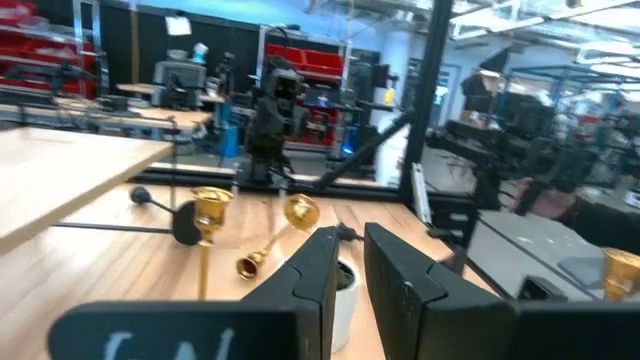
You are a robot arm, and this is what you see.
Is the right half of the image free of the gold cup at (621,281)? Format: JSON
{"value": "no"}

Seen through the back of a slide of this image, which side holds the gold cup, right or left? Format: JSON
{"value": "left"}

